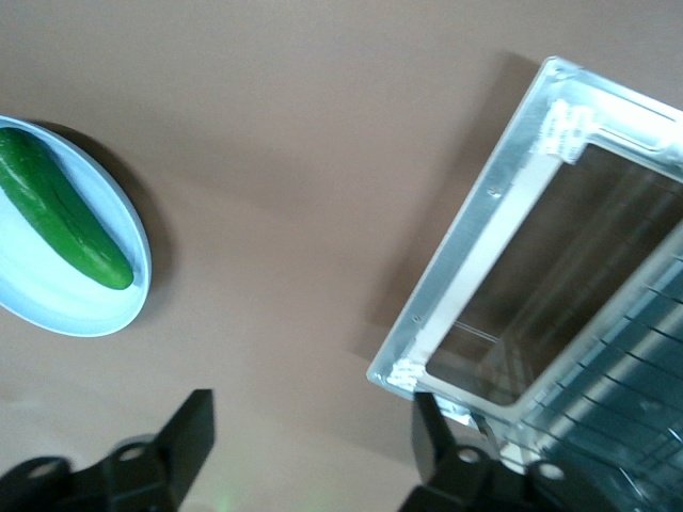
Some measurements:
How far in the gripper's pointing direction does the cucumber at x=34, y=181 lie beyond the fingertips? Answer in a sentence.
Answer: Looking down the gripper's axis, the fingertips are behind the cucumber at x=34, y=181 by 19.6 cm.
How far ahead along the tool axis is the plate at x=44, y=290 from the TCP? Answer in a sentence.
Answer: The gripper's remaining advance to be level with the plate at x=44, y=290 is 27.9 cm.
What lateral offset separates the plate at x=44, y=290 from the gripper's fingertips? Answer in a sentence.
Answer: For the fingers to line up with the plate at x=44, y=290, the hand should shift 31.5 cm to the left.
how do i move the hand so it points straight at the cucumber at x=34, y=181, left/right and up/down
Answer in a sentence.
Answer: The gripper is lined up with the cucumber at x=34, y=181 once it moves 25.0 cm to the left and 9.1 cm up.
